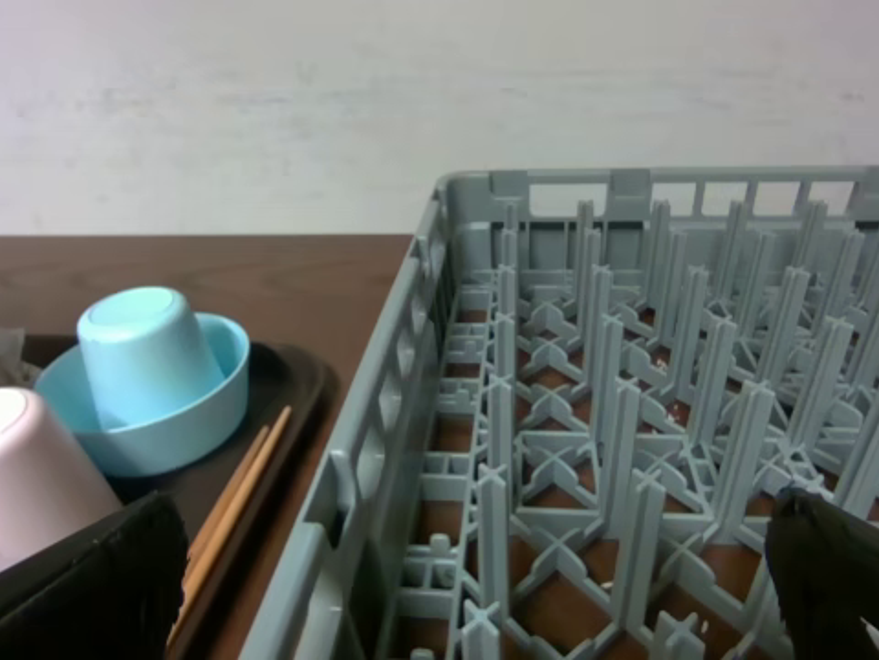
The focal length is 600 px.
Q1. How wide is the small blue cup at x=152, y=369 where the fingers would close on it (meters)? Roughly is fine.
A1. About 0.06m.

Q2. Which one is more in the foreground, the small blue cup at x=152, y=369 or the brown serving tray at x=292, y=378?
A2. The small blue cup.

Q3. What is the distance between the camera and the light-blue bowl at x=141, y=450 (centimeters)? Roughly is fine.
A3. About 32cm.

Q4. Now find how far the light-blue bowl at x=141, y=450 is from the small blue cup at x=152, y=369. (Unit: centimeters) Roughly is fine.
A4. About 5cm.

